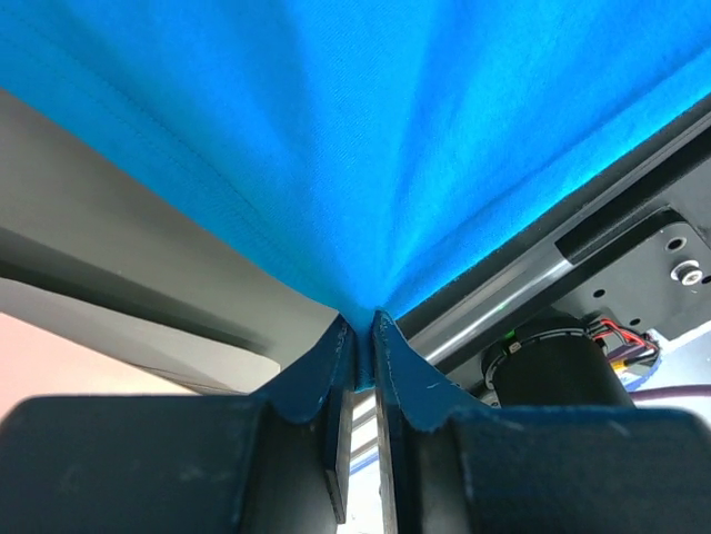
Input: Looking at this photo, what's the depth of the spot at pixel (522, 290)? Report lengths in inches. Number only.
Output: 9
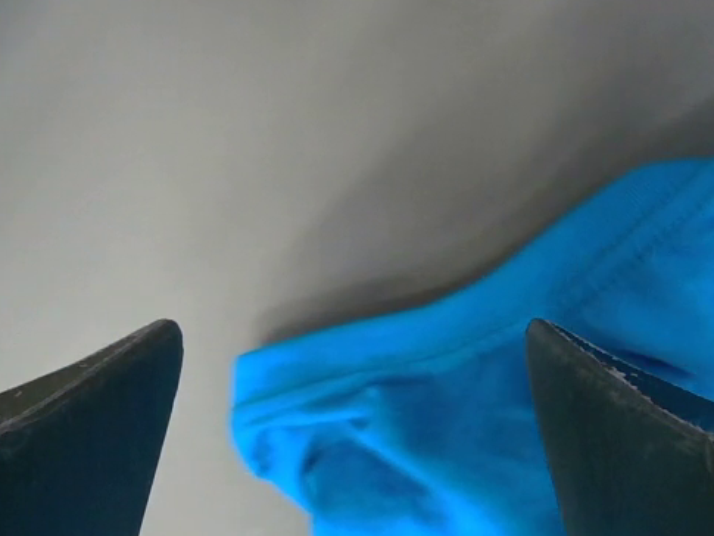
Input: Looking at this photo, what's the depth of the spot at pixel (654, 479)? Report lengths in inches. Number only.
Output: 3
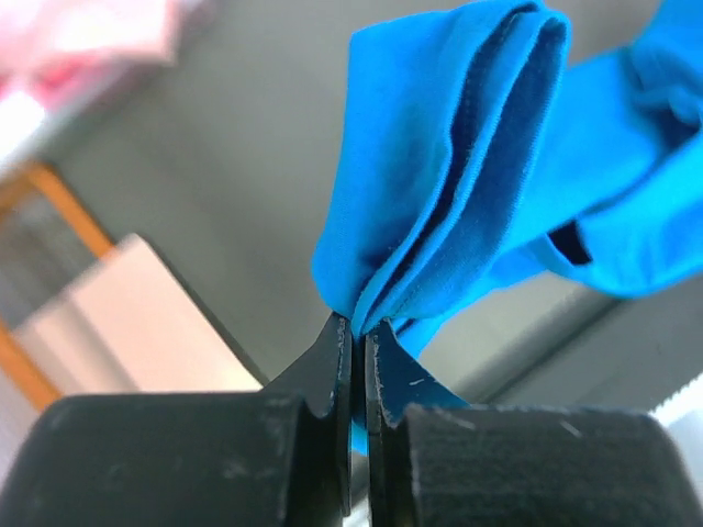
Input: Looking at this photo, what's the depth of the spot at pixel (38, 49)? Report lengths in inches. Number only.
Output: 12
